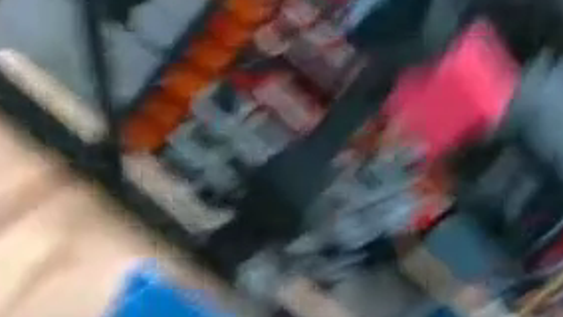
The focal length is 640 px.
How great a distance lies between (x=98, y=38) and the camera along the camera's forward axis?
68.2cm

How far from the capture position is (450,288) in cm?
223.8

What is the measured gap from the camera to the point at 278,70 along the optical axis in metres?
2.38

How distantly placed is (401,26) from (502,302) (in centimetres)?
226.5

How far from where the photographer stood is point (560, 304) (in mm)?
2642

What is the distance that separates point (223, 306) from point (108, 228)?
13.7 centimetres

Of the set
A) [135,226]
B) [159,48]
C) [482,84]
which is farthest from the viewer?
[159,48]

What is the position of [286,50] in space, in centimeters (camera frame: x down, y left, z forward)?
(-38.2, -2.0, 238.6)

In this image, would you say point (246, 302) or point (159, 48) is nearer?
point (246, 302)

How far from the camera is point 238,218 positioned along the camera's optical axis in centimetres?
68.7

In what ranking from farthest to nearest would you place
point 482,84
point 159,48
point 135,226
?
point 159,48, point 135,226, point 482,84

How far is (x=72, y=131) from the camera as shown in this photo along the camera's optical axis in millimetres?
699

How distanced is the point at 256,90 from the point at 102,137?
67.46 inches

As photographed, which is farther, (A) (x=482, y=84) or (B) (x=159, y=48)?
(B) (x=159, y=48)

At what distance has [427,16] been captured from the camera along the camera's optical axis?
1.001ft

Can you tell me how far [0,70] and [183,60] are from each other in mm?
1813

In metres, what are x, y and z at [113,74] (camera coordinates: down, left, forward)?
(-0.086, 0.174, 0.692)

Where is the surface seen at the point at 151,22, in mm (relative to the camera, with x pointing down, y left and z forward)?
(-524, 507, 2625)

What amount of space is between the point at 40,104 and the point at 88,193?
0.12m

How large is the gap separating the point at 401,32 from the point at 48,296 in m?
0.32

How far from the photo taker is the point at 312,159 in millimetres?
656

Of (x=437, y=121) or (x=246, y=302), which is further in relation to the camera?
(x=246, y=302)

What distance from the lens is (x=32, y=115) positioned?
681mm
